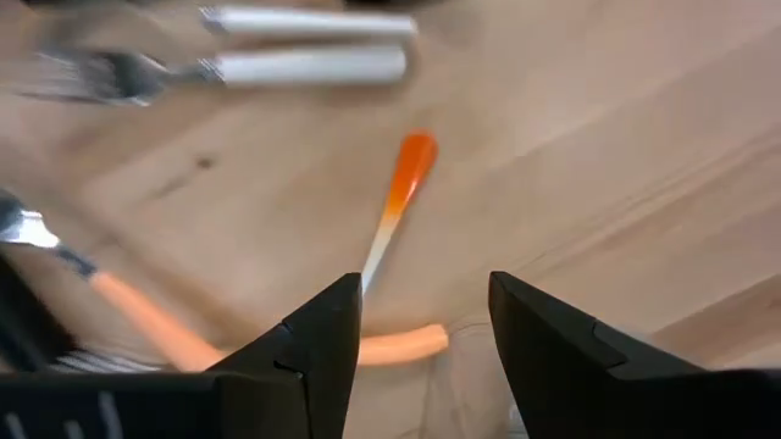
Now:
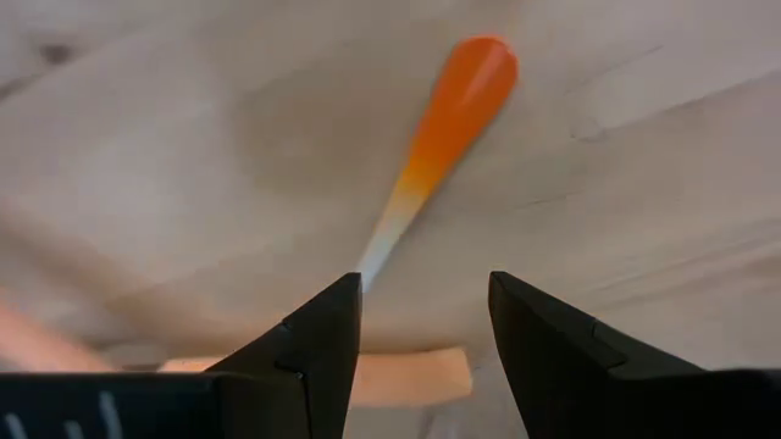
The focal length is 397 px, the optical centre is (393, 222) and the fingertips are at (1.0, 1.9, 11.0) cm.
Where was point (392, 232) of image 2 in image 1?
[382, 243]
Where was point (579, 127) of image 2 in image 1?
[484, 167]
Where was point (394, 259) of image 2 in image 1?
[385, 261]
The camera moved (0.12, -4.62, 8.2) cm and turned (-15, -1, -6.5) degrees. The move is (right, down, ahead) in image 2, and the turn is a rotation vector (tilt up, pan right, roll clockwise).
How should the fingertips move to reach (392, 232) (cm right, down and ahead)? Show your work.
Same point in image 1: (382, 243)
Lens distortion: small
With the camera's turn undone = (382, 243) rotated by (15, 1, 6.5) degrees = (392, 137)
Shift in y = 137 - 232 = -95 px
Pixels from centre = 137 - 222 = -85 px
Depth = (focal length * move down - pixels from centre * move ahead) / shift = (397 * (-4.62) - (-85) * 8.2) / (-95) = (-1834.14 - (-697)) / (-95) = -1137.14 / (-95) = 12.0 cm
Right of the camera = (x - centre x) * depth / focal length = (392 - 393) * 12.0 / 397 = 0.0 cm
Down from the camera = (y - centre y) * depth / focal length = (232 - 222) * 12.0 / 397 = 0.3 cm
Offset = (right, down, depth) - fingertips = (0.0, 0.3, 12.0) - (1.0, 1.9, 11.0) = (-1.0, -1.6, 1.0) cm
Is that point where the fingertips would close? maybe
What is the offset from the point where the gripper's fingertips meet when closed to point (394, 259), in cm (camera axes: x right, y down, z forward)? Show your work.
Same point in image 1: (385, 261)
Lens distortion: small
With the camera's turn undone = (385, 261) rotated by (15, 1, 6.5) degrees = (393, 156)
Shift in y = 156 - 259 = -103 px
Pixels from centre = 156 - 222 = -66 px
Depth = (focal length * move down - pixels from centre * move ahead) / shift = (397 * (-4.62) - (-66) * 8.2) / (-103) = (-1834.14 - (-541.2)) / (-103) = -1292.94 / (-103) = 12.6 cm
Right of the camera = (x - centre x) * depth / focal length = (394 - 393) * 12.6 / 397 = 0.0 cm
Down from the camera = (y - centre y) * depth / focal length = (259 - 222) * 12.6 / 397 = 1.2 cm
Offset = (right, down, depth) - fingertips = (0.0, 1.2, 12.6) - (1.0, 1.9, 11.0) = (-1.0, -0.7, 1.6) cm
Is that point where the fingertips would close? no
